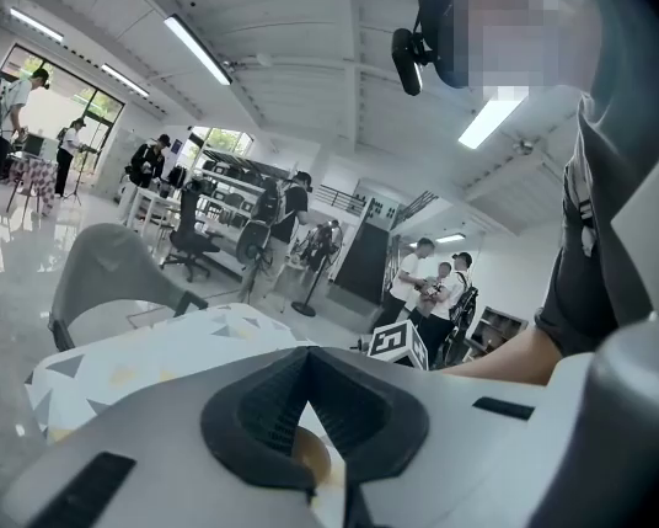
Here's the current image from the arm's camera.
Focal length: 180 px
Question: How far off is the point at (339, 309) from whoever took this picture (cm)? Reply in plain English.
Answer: Judging by eye, the point at (339, 309) is 339 cm from the camera.

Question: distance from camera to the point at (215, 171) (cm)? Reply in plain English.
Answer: The point at (215, 171) lies at roughly 266 cm from the camera.

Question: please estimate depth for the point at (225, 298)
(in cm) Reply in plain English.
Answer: The estimated depth of the point at (225, 298) from the camera is 199 cm.

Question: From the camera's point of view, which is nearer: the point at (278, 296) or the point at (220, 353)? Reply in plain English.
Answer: Between the point at (278, 296) and the point at (220, 353), the one that comes first in depth is the point at (220, 353).

